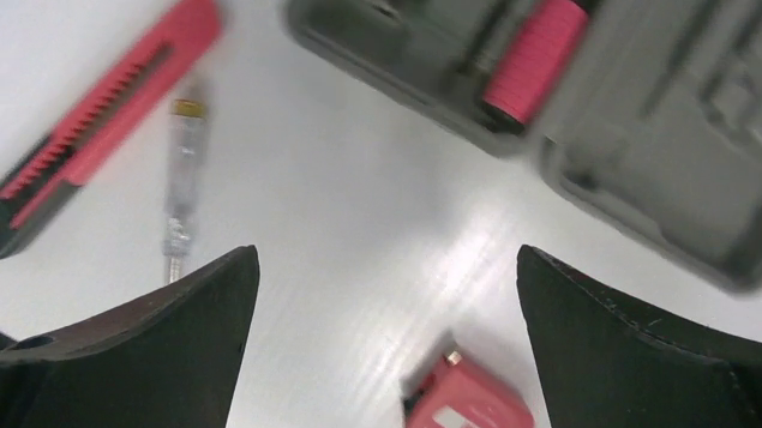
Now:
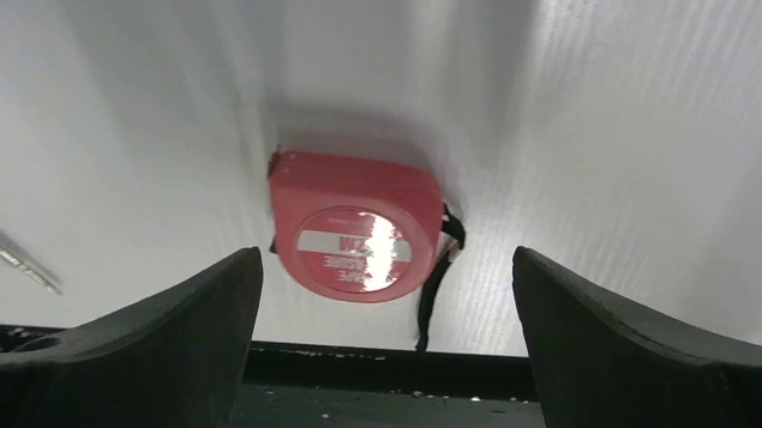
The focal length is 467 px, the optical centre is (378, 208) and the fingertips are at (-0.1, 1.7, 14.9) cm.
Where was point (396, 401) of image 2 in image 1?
out of view
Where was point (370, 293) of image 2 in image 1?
out of view
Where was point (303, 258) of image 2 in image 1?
[429, 426]
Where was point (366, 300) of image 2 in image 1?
out of view
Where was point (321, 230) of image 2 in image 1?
[457, 411]
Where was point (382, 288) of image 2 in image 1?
out of view
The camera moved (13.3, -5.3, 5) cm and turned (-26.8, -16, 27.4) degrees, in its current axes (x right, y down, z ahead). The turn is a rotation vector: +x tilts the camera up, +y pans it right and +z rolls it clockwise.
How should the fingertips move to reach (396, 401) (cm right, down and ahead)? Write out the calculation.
Same point in image 1: out of view, so can't triangulate
Depth ≈ 25.5 cm
Right of the camera = (x − centre x) × depth / focal length = (396 − 378) × 25.5 / 467 = 1.0 cm
Down from the camera = (y − centre y) × depth / focal length = (401 − 208) × 25.5 / 467 = 10.5 cm
Offset = (right, down, depth) − fingertips = (1.0, 10.5, 25.5) − (-0.1, 1.7, 14.9) = (1.1, 8.8, 10.6) cm
Is that point where the fingertips would close? no
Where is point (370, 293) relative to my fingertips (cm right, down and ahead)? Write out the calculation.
Same point in image 1: out of view, so can't triangulate
Depth ≈ 17.6 cm
Right of the camera = (x − centre x) × depth / focal length = (370 − 378) × 17.6 / 467 = -0.3 cm
Down from the camera = (y − centre y) × depth / focal length = (293 − 208) × 17.6 / 467 = 3.2 cm
Offset = (right, down, depth) − fingertips = (-0.3, 3.2, 17.6) − (-0.1, 1.7, 14.9) = (-0.2, 1.5, 2.7) cm
Is that point where the fingertips would close? no
